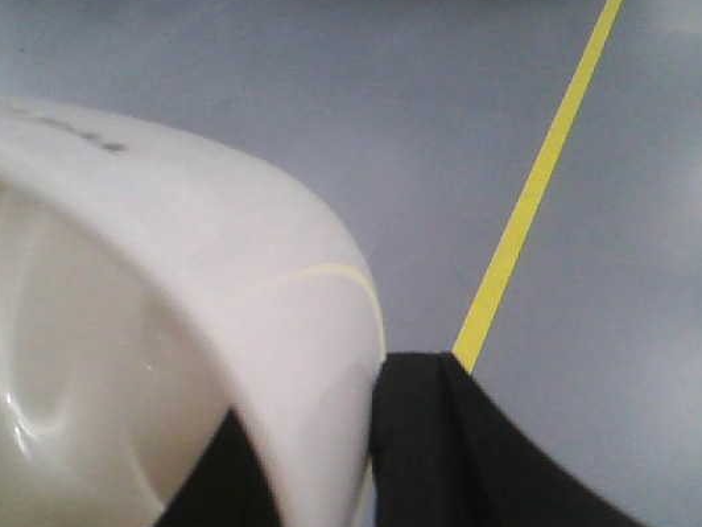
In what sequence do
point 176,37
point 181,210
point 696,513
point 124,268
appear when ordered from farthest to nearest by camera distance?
point 176,37 → point 696,513 → point 124,268 → point 181,210

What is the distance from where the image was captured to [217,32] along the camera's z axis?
96.98 inches

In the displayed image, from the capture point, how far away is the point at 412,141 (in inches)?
73.65

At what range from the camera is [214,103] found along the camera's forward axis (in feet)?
6.891

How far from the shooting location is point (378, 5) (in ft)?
8.275

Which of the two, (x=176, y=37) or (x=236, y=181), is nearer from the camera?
(x=236, y=181)

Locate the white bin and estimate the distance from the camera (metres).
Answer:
(126, 322), 0.164 metres

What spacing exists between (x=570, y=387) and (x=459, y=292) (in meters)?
0.312

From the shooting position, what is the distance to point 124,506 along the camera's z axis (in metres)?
0.167

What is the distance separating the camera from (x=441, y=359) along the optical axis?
0.116 meters

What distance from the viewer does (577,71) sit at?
6.814 feet

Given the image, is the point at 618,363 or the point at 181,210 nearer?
the point at 181,210

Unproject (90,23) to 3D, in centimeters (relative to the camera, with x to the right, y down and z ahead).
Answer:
(-106.8, -98.6, 261.1)

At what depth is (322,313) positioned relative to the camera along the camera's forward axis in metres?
0.107

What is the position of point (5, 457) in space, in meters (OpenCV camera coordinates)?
(-0.088, 0.050, 0.170)

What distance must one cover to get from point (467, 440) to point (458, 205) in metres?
1.603

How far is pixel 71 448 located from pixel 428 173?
5.392ft

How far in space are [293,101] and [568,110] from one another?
854mm
